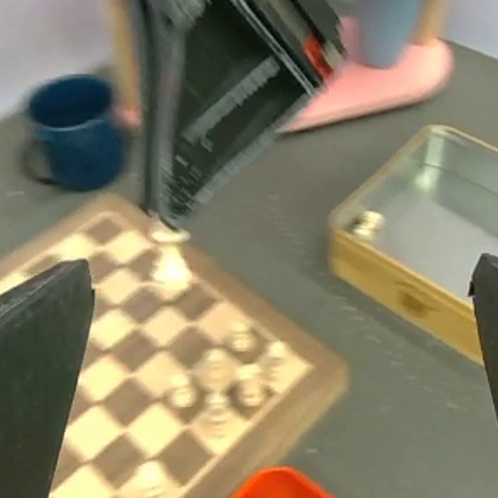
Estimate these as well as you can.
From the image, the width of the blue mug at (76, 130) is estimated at 0.089 meters.
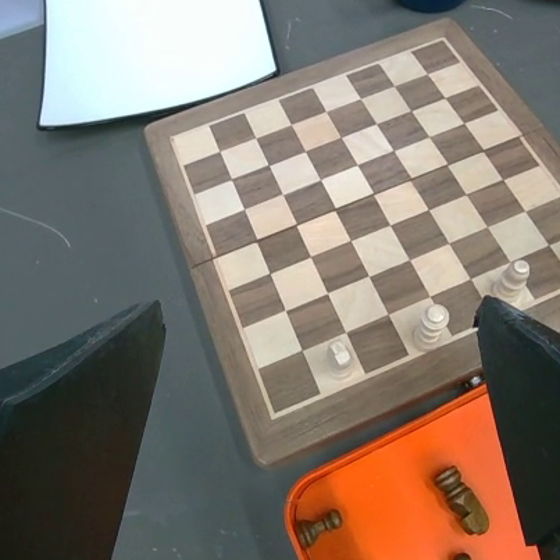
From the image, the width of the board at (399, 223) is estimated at 0.288 meters.
